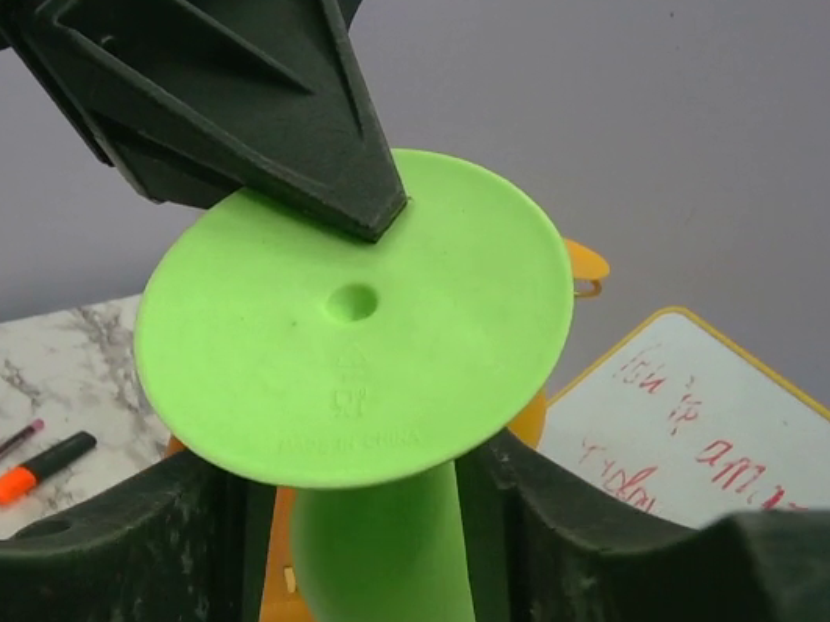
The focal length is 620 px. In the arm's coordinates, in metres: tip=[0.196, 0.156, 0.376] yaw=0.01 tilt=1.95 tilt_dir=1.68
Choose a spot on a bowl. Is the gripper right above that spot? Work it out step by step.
Bowl: at (385, 593)
Spot straight below the gripper: (363, 411)
Offset right in the picture ≈ 0.014 m
Offset up in the picture ≈ -0.018 m
Picture right, in the arm's axes = (cos(yaw), sin(yaw)) = (cos(0.01), sin(0.01)) = (1.000, 0.010)
Picture up, in the arm's axes = (-sin(yaw), cos(yaw)) = (-0.010, 1.000)
Move = offset right × picture right + offset up × picture up = 0.014 × (1.000, 0.010) + (-0.018) × (-0.010, 1.000) = (0.014, -0.018) m
Goal = tip + move = (0.196, 0.156) + (0.014, -0.018) = (0.210, 0.138) m
Distance to move = √(0.014² + (-0.018)²) = 0.023 m
Lined up (within 0.02 m)? 0.023 ≥ 0.02, so no
